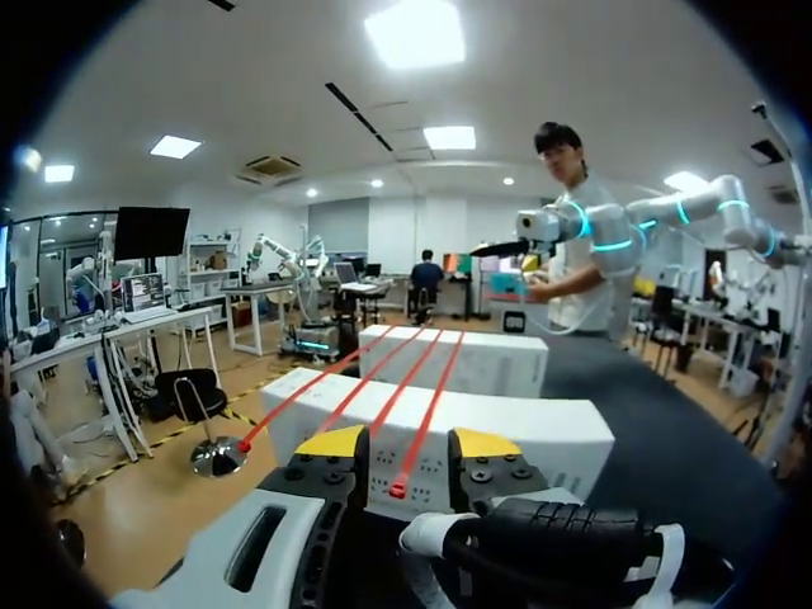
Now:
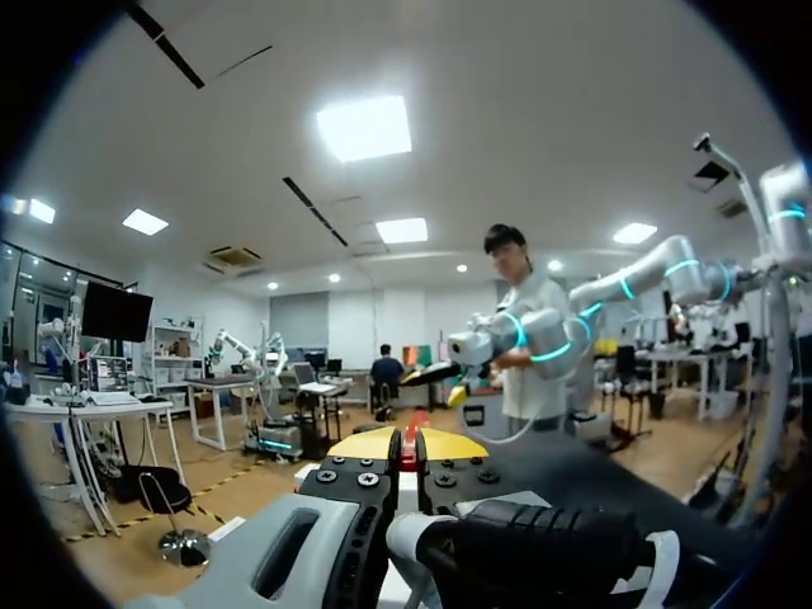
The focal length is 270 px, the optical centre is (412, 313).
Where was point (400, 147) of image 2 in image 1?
[452, 57]
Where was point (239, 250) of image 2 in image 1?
[277, 159]
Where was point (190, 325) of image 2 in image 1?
[227, 238]
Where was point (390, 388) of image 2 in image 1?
[428, 293]
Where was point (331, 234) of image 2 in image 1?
[375, 138]
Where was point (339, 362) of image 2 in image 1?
[378, 266]
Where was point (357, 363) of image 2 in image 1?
[396, 268]
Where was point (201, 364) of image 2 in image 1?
[237, 275]
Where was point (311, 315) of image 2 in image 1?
[351, 221]
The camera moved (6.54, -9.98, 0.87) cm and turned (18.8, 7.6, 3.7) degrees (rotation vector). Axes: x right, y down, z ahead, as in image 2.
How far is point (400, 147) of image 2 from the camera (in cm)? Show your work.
In image 1: (452, 57)
Lens distortion: too large to triangulate
Estimated depth ≈ 180.9 cm
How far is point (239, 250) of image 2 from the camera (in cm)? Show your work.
In image 1: (277, 159)
Lens distortion: too large to triangulate
Estimated depth ≈ 332.2 cm
